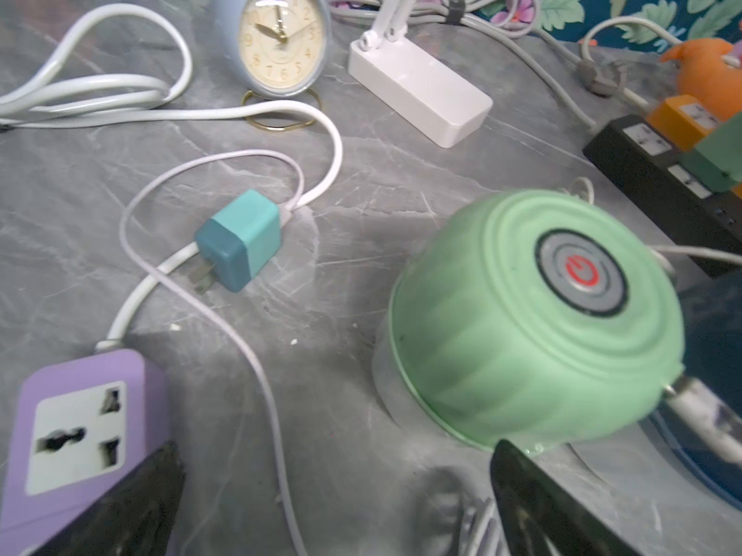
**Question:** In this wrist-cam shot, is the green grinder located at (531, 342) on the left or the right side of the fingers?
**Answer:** For the green grinder located at (531, 342), it's right.

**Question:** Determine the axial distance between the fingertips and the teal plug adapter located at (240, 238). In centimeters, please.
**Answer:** 9.9 centimeters in the pointing direction.

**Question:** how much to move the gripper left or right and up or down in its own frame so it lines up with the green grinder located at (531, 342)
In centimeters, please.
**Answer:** It's 5.2 centimeters right and 3.5 centimeters up in the gripper's frame.

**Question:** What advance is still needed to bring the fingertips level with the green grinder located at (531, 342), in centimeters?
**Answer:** Estimated 0.7 centimeters.

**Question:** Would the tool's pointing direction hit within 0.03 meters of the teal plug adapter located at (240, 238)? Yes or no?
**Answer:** no

